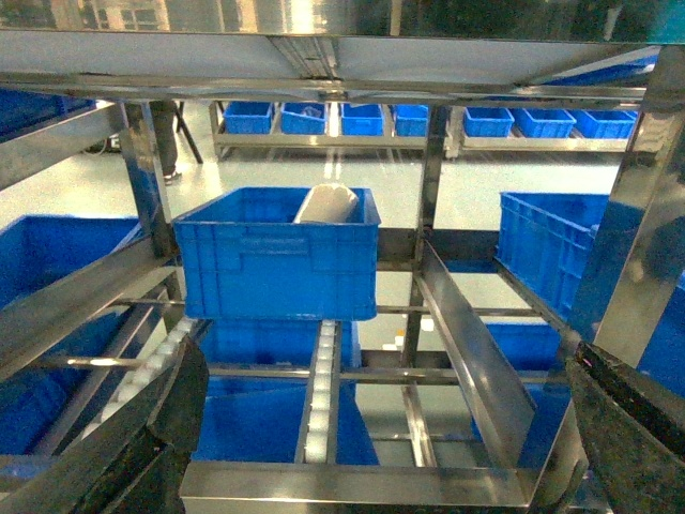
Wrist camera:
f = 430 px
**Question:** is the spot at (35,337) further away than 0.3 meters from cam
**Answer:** Yes.

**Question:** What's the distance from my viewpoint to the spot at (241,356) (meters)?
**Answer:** ~1.257 meters.

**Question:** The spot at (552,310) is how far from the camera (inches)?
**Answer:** ~30.5 inches.

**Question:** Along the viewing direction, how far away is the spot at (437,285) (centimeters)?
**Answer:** ~86.7 centimeters.

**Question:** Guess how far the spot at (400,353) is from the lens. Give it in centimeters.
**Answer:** ~126.4 centimeters.

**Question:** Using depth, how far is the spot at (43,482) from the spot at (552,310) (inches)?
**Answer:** ~32.2 inches.

